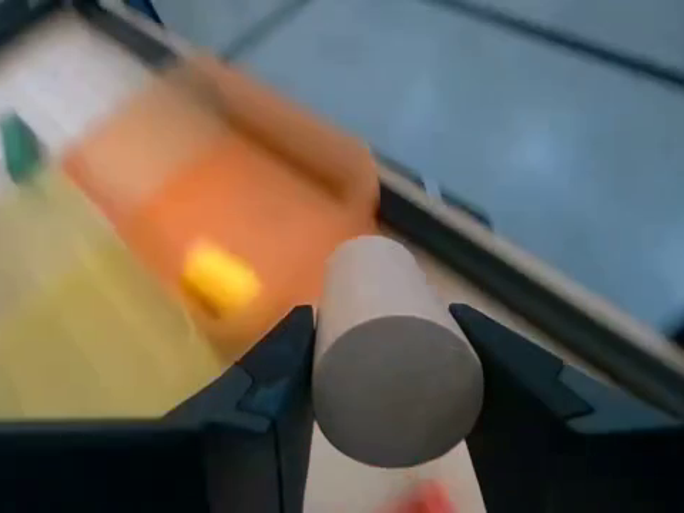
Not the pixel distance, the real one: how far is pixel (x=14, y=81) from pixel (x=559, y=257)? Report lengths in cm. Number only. 111.4
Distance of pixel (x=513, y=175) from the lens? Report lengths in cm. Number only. 129.2
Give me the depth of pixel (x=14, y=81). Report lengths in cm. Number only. 47.5
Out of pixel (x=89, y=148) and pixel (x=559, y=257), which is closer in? pixel (x=89, y=148)
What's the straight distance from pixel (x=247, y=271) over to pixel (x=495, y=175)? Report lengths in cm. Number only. 115.3
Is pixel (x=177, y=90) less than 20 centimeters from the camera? No.
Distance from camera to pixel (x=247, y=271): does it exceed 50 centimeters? No.
